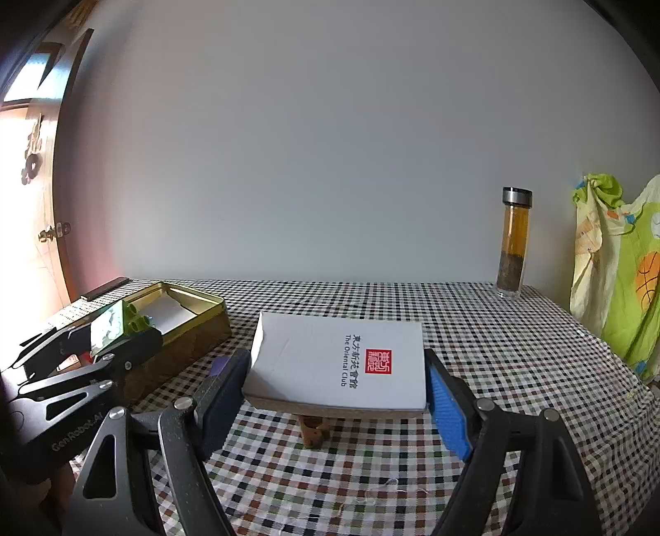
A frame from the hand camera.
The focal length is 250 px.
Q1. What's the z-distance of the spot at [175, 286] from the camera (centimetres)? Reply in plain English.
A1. Estimated at 38.1 cm.

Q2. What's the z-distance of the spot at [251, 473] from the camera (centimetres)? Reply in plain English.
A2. Estimated at 14.5 cm.

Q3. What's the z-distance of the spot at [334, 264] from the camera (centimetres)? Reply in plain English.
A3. Estimated at 52.8 cm.

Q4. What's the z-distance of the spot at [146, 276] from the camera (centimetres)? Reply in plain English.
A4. Estimated at 60.9 cm.

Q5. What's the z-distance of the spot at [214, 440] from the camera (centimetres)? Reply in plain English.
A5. Estimated at 6.4 cm.

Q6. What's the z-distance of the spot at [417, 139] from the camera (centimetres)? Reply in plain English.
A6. Estimated at 42.2 cm.

